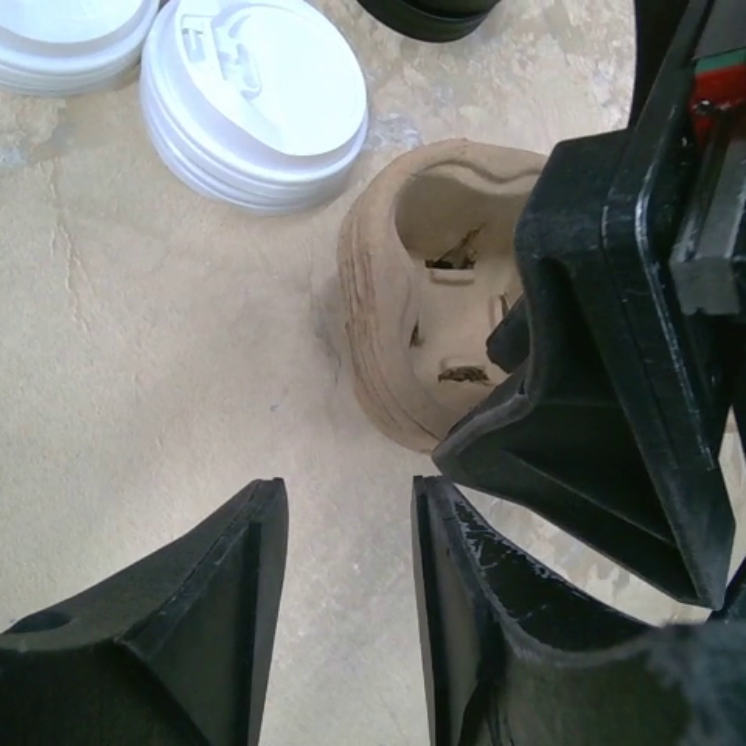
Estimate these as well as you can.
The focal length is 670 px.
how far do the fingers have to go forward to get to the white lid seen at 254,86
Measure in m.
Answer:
About 0.166 m.
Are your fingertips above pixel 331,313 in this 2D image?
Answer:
No.
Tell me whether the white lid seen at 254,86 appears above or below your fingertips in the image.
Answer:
Above.
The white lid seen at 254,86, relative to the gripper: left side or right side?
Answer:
Left.
